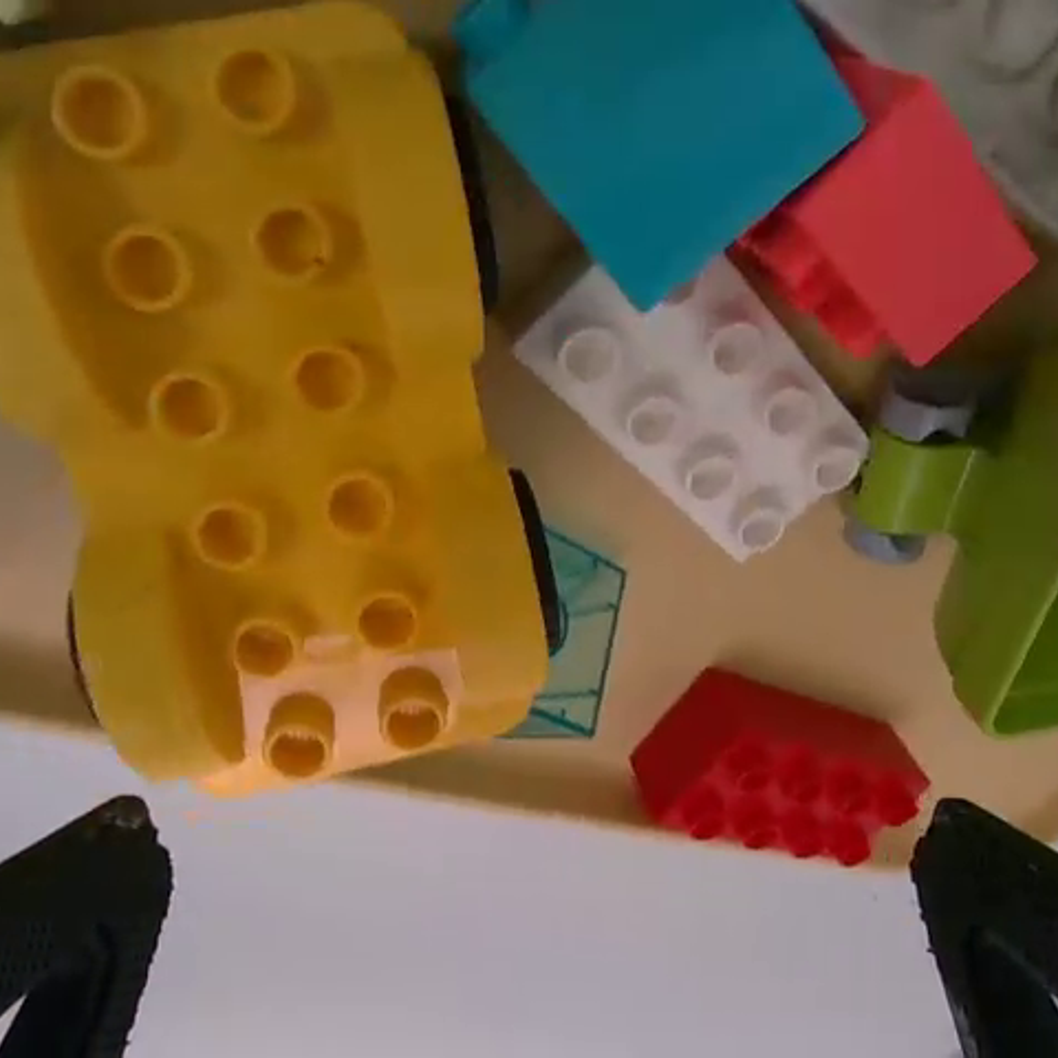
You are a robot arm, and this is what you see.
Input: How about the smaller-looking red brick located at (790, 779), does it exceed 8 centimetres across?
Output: No
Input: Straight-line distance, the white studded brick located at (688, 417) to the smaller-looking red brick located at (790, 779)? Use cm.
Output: Around 9.3 centimetres
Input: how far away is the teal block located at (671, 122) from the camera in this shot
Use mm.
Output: Around 95 millimetres
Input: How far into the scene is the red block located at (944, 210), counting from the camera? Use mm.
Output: Around 104 millimetres
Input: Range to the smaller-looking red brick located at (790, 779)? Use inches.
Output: Around 7.4 inches
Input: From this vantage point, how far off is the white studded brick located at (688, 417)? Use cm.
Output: Around 13.8 centimetres
